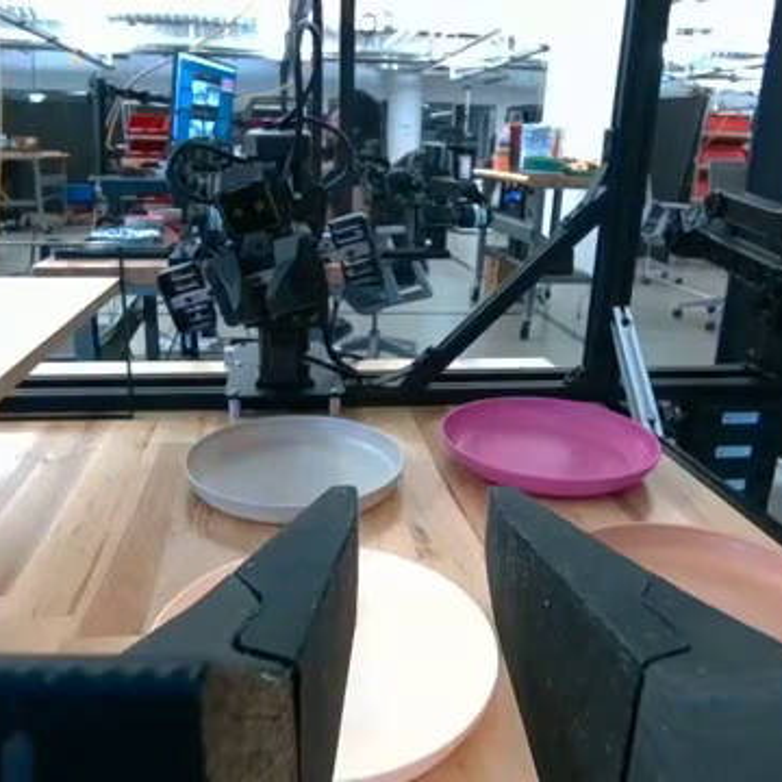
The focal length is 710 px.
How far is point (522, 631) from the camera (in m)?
0.088
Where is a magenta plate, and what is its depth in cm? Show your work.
Location: (548, 446)
Endpoints: (445, 434), (656, 460)
Size in pixels = √((656 − 445)² + (460 − 434)²) = 213 px
Real size ≈ 19.0 cm
Depth = focal length × real size / size in pixels = 710 × 19.0 / 213 = 63.3 cm
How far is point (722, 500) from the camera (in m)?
0.578
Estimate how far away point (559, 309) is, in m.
4.628
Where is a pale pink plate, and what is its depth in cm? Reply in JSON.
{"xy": [757, 583], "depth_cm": 46.4}
